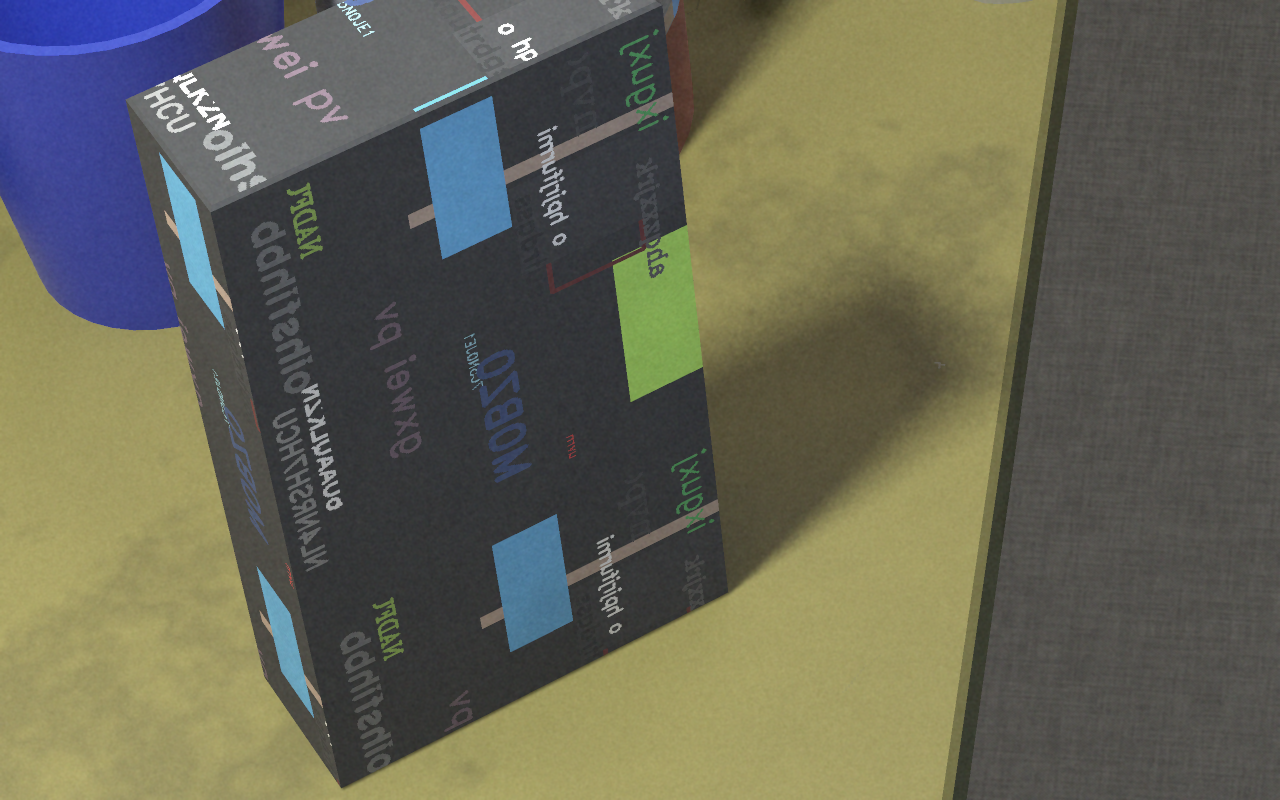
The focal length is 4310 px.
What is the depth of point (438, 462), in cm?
88.0
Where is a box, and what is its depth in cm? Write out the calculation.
Position in the image: (440, 350)
Endpoints: (204, 427), (696, 309)
Size in the image = √((696 − 204)² + (427 − 309)²) = 506 px
Real size ≈ 10.4 cm
Depth = focal length × real size ÷ size in the image = 4310 × 10.4 ÷ 506 = 88.6 cm
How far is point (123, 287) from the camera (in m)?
1.02
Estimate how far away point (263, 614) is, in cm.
92.4
